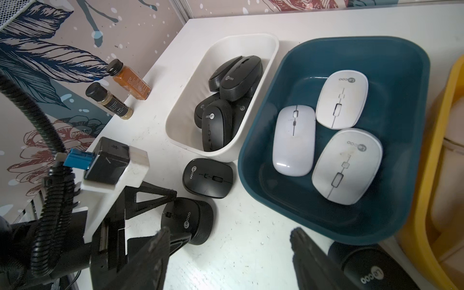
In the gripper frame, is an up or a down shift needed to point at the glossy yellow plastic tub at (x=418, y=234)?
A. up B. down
B.
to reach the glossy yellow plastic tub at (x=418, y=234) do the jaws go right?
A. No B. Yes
B.
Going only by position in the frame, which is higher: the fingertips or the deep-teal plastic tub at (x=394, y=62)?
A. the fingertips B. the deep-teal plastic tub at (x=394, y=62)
B.
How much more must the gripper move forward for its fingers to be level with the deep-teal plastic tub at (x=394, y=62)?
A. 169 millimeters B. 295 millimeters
A.
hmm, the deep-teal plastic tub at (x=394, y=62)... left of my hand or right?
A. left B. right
B.
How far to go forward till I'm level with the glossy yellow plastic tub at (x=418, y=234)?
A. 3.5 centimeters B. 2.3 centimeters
B.
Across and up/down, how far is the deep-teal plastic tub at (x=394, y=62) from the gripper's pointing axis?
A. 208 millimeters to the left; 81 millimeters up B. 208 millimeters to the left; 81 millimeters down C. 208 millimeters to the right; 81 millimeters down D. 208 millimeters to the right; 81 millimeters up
D.
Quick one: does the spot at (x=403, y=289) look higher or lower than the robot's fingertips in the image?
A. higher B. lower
B.
